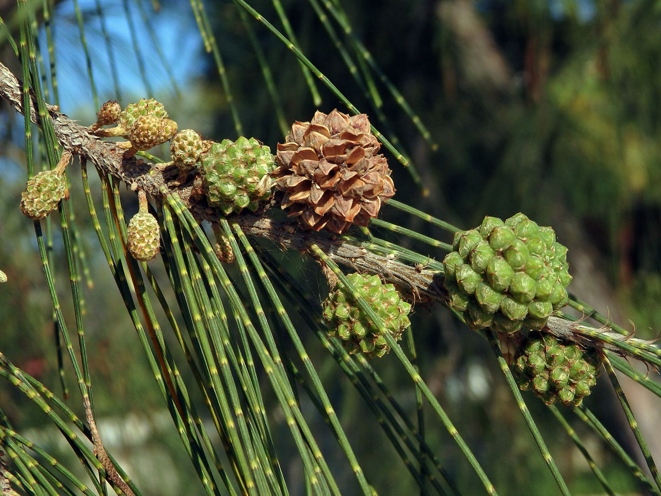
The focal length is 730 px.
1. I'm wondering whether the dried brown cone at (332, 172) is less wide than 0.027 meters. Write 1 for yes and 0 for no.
1
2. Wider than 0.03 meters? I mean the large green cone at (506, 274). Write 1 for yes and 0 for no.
0
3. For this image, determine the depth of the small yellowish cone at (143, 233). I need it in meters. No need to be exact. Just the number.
0.09
